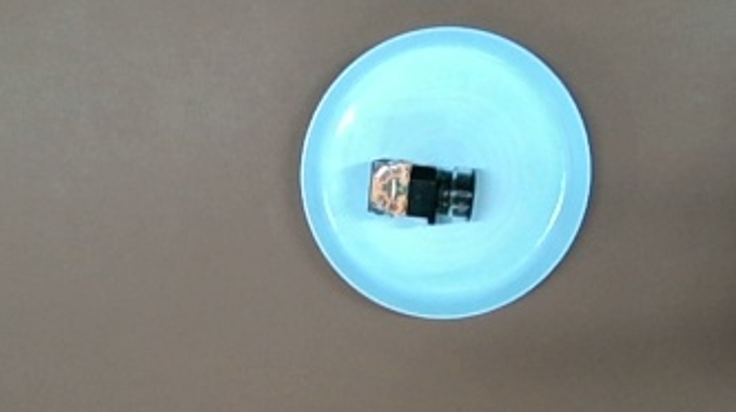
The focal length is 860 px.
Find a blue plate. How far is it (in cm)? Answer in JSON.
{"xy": [444, 94], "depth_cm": 55.4}
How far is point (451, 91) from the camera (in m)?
0.553
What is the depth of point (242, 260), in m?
0.593
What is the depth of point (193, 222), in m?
0.589
